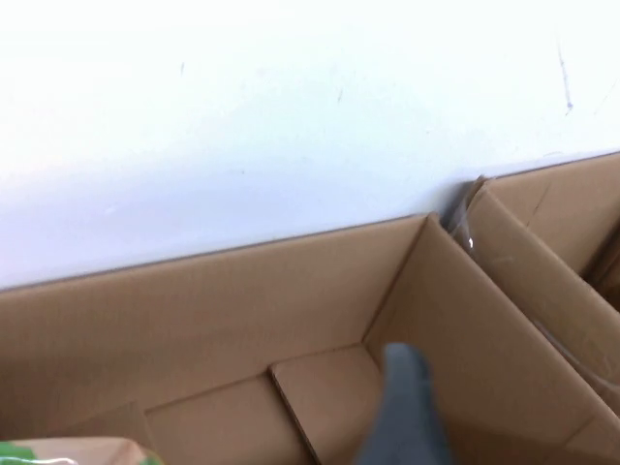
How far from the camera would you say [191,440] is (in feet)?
1.356

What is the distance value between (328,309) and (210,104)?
8.49 inches

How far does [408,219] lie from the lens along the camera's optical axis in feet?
1.347

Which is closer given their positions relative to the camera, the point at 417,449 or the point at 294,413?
the point at 417,449

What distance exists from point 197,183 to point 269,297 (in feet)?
0.385

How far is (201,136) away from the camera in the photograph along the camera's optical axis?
0.284 m

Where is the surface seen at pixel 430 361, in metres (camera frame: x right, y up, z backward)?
(0.093, -0.092, -0.441)

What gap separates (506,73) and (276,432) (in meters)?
0.295

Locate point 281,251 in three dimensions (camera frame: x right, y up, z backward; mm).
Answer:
(-16, -7, -362)

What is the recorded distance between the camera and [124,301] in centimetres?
32.4

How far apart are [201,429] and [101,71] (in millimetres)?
274

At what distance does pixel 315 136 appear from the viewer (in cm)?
32.0

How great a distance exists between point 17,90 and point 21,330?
0.437 ft

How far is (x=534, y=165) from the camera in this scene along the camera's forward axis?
461 mm

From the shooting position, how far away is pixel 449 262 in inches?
15.99

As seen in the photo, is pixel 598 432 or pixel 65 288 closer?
pixel 65 288

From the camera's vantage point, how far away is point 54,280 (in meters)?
0.302

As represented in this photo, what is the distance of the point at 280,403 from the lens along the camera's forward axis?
45.5 centimetres

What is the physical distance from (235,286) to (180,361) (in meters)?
0.073

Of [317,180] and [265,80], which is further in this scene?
[317,180]

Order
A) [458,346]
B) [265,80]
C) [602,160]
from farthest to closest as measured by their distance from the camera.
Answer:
1. [602,160]
2. [458,346]
3. [265,80]

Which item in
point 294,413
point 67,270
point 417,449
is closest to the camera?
point 417,449

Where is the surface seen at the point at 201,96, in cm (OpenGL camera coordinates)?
(-4.8, 6.6, -26.9)
